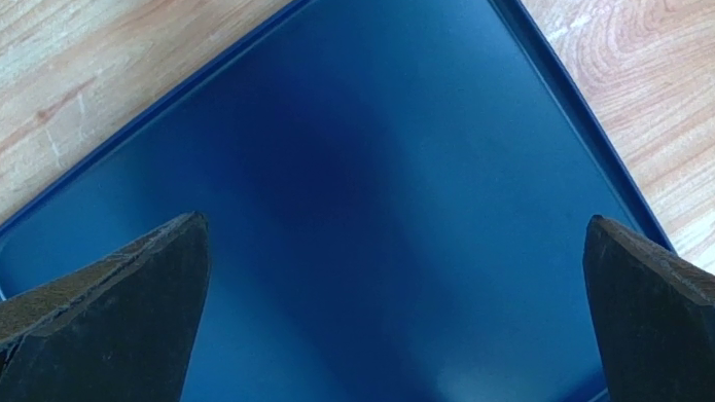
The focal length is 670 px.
Q1. quick check: the surface at (462, 344) or the surface at (5, 141) closer to cam? Tell me briefly.
A1. The surface at (5, 141) is closer to the camera.

Q2. what is distance of the surface at (462, 216) to the camera
Tell me briefly.
A2. Somewhere near 0.223 m.

Q3. What's the depth to the surface at (418, 52)? Tell me briefly.
A3. 0.204 m or so.

Q4. Depth reading at the surface at (280, 198)? Tell me briefly.
A4. Maybe 0.215 m.

